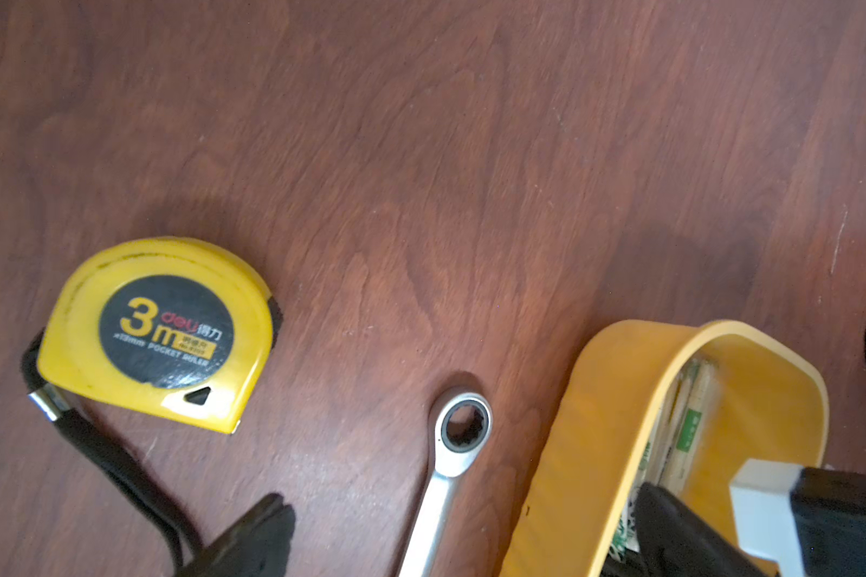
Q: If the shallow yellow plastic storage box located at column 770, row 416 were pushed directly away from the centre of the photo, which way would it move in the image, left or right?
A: right
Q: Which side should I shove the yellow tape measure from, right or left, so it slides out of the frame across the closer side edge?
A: right
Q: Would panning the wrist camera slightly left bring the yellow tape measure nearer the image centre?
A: yes
